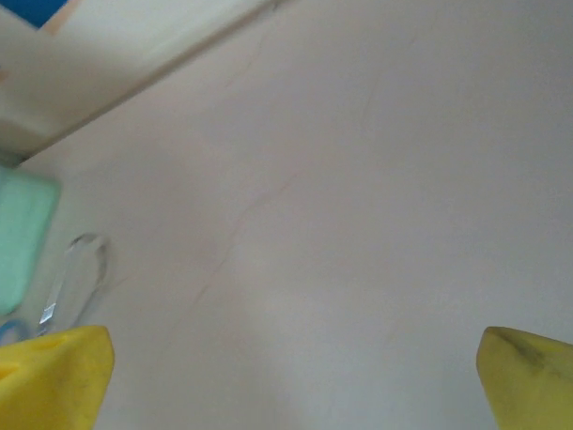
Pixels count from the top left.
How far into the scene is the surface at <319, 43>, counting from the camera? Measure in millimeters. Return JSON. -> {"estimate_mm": 356}
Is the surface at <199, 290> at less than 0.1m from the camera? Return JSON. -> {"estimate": false}
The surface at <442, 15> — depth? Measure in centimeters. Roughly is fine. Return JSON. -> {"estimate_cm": 29}
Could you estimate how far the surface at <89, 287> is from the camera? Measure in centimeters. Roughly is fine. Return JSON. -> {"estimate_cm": 46}
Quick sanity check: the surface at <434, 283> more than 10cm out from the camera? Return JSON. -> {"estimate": true}
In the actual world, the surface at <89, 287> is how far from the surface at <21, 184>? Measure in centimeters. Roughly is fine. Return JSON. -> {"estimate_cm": 23}
